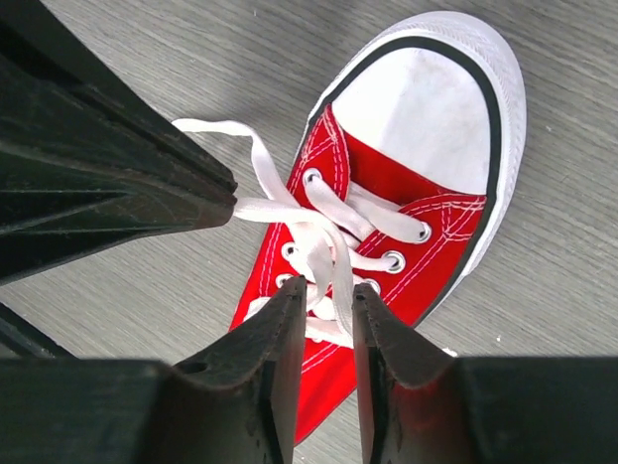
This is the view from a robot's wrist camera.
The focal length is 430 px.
[INFO] finger-to-shoe at (384, 214) gap (millimetres): 38
